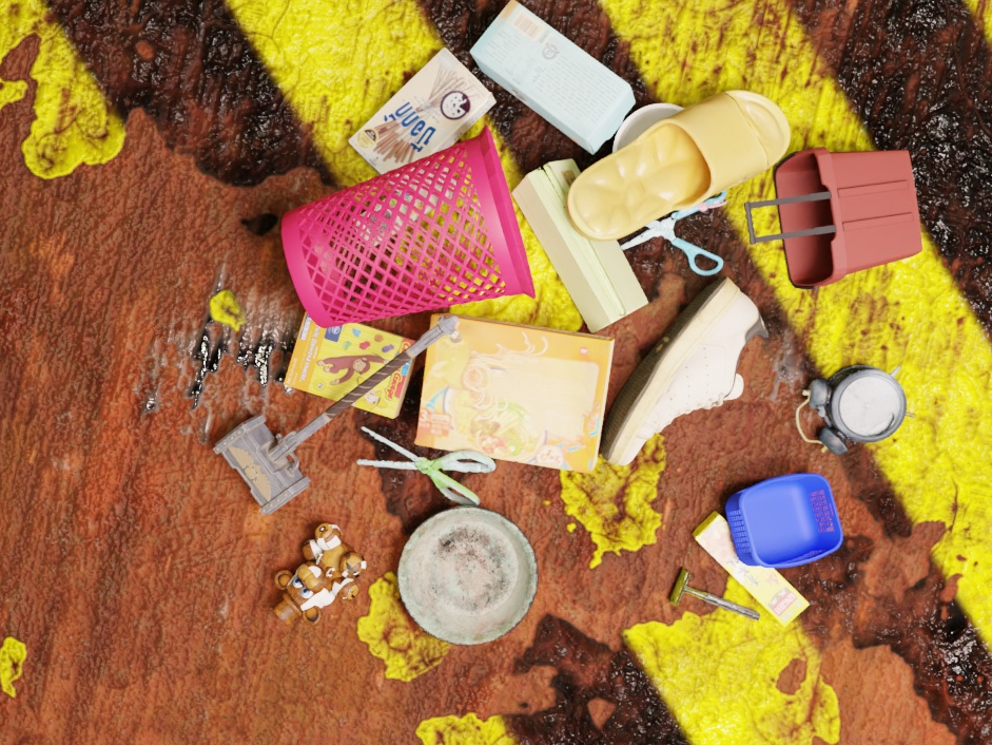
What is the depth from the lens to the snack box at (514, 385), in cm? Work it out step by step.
Opposite edges: (422, 379), (605, 406)
Actual span parallel to the image plane ≈ 20.2 cm
Span in pixels = √((605 - 422)² + (406 - 379)²) = 185 px
Focal length ≈ 970 px
Distance from the camera = focal length × actual span / span in pixels = 970 × 20.2 / 185 = 105.9 cm
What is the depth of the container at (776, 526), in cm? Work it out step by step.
Opposite edges: (731, 535), (836, 509)
Actual span parallel to the image plane ≈ 12.1 cm
Span in pixels = √((836 - 731)² + (535 - 509)²) = 108 px
Distance from the camera = focal length × actual span / span in pixels = 970 × 12.1 / 108 = 108.7 cm
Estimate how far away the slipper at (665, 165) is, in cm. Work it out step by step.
Opposite edges: (567, 212), (783, 113)
Actual span parallel to the image plane ≈ 24.8 cm
Span in pixels = √((783 - 567)² + (212 - 113)²) = 238 px
Distance from the camera = focal length × actual span / span in pixels = 970 × 24.8 / 238 = 101.1 cm
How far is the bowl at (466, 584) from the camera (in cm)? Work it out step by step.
Opposite edges: (397, 575), (537, 575)
Actual span parallel to the image plane ≈ 15.9 cm
Span in pixels = 537 - 397 = 140 px
Distance from the camera = focal length × actual span / span in pixels = 970 × 15.9 / 140 = 110.2 cm
